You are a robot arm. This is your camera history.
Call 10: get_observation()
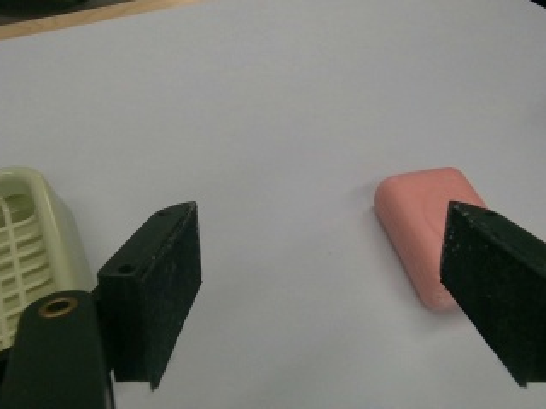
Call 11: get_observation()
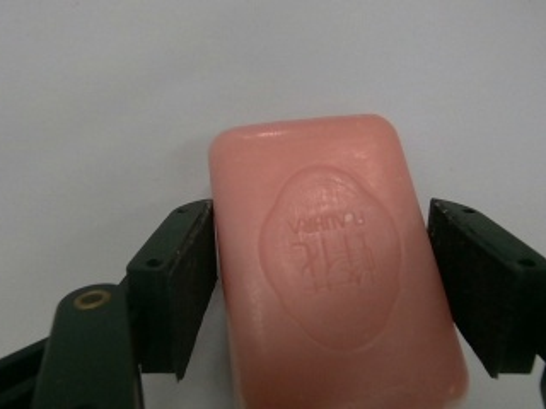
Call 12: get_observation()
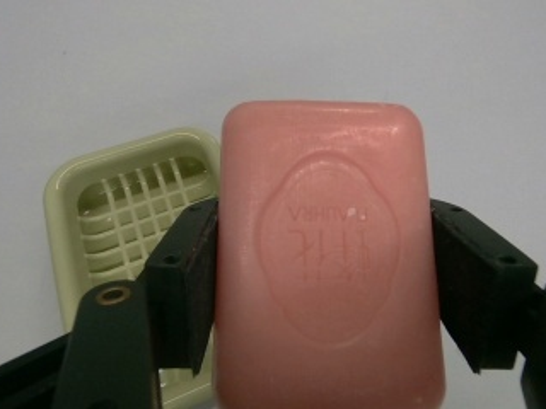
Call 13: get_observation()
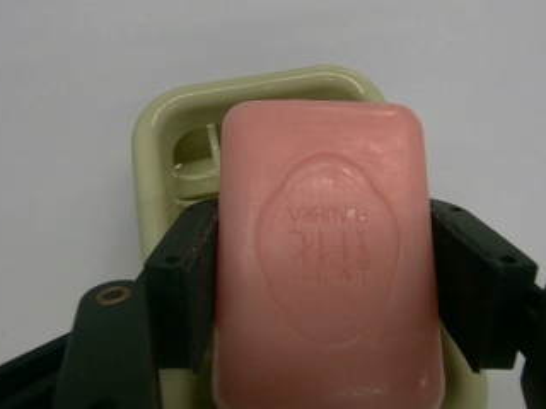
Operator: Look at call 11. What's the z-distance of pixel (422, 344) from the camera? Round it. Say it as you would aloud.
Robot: seven centimetres
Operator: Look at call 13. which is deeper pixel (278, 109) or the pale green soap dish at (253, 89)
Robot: the pale green soap dish at (253, 89)
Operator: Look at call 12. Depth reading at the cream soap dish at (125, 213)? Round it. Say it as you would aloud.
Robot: eighteen centimetres
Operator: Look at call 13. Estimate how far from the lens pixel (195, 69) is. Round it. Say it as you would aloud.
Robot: sixteen centimetres
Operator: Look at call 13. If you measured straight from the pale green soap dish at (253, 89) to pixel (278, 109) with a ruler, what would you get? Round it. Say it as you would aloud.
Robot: four centimetres
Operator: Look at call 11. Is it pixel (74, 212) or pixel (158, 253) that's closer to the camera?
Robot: pixel (158, 253)
